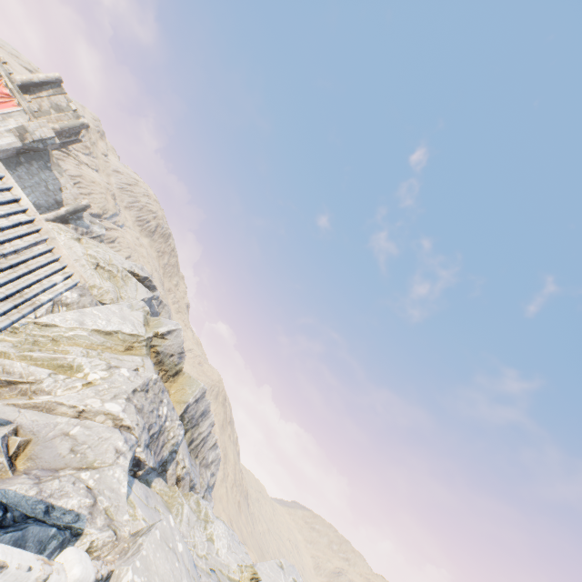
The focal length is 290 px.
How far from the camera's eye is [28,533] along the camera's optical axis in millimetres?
7473

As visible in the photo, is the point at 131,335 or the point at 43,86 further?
the point at 43,86

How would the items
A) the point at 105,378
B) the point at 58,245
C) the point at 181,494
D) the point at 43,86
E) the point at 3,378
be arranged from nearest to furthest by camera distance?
the point at 58,245
the point at 3,378
the point at 105,378
the point at 181,494
the point at 43,86

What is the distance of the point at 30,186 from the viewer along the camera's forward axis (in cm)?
3036

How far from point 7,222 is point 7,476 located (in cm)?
966

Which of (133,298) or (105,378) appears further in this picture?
(133,298)

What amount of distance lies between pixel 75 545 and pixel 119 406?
256 inches

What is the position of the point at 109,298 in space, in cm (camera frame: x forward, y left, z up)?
(2891, 1802, -77)

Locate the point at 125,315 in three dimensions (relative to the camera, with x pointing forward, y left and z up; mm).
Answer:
(25734, 14596, -2131)

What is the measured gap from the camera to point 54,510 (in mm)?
8922

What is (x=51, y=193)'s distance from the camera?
31531mm

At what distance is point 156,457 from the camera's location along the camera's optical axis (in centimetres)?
1872

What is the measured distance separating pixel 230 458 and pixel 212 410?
1180 cm

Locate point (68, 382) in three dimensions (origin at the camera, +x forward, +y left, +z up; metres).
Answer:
(14.52, 11.09, -4.56)

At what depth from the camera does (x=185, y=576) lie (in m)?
9.31

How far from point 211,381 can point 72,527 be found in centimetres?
7188

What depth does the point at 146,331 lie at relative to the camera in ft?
85.0

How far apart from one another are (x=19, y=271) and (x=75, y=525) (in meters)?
8.74

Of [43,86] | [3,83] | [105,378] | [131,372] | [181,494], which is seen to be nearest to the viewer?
[105,378]

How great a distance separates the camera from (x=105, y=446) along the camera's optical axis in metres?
12.1

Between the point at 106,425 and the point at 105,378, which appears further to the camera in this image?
the point at 105,378

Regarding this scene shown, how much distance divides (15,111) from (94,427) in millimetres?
31823

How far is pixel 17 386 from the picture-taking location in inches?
545
